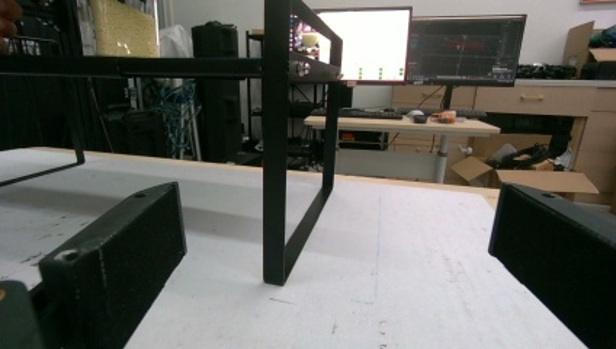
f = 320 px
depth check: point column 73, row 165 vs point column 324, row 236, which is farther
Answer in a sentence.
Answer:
Of the two, point column 73, row 165 and point column 324, row 236, the farther is point column 73, row 165.
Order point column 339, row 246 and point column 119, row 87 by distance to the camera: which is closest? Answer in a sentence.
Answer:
From the camera's viewpoint, the closer of point column 339, row 246 and point column 119, row 87 is point column 339, row 246.
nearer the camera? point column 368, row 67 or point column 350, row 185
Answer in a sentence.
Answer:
Of point column 368, row 67 and point column 350, row 185, the lower depth value goes to point column 350, row 185.
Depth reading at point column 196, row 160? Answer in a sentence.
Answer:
Point column 196, row 160 lies at roughly 2.430 m from the camera.
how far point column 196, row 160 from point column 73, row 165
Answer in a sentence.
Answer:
The distance separating point column 196, row 160 and point column 73, row 165 is roughly 2.011 m.
